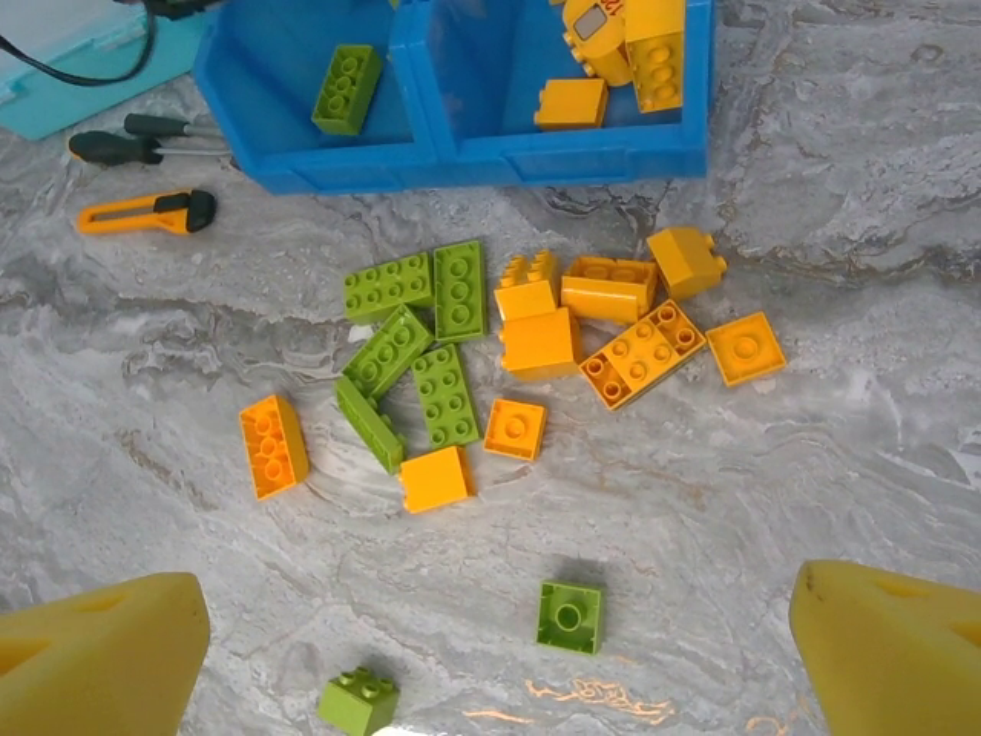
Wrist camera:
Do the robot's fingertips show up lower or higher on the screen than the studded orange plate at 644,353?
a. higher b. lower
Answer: b.
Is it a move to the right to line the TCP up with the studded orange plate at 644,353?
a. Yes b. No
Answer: a.
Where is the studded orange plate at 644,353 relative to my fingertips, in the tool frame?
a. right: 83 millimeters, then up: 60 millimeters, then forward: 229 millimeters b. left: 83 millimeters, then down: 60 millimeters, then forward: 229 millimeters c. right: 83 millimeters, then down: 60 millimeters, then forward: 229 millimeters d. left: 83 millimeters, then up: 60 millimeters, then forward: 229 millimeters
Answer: c.
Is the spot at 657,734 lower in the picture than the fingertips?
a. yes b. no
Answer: a.
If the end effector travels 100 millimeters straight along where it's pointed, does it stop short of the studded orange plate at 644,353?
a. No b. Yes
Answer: b.
